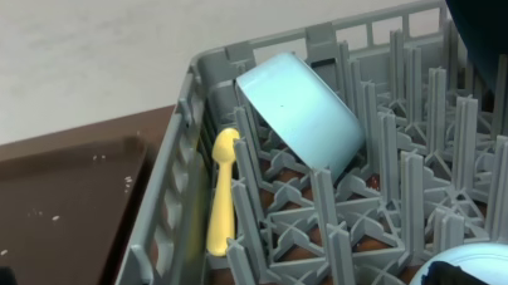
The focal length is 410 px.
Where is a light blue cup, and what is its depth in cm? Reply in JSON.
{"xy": [296, 102], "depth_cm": 30.2}
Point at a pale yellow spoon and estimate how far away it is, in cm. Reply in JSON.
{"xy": [223, 222], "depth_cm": 33.0}
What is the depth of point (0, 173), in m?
0.57
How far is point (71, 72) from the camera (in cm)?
60.8
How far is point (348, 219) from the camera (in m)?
0.31
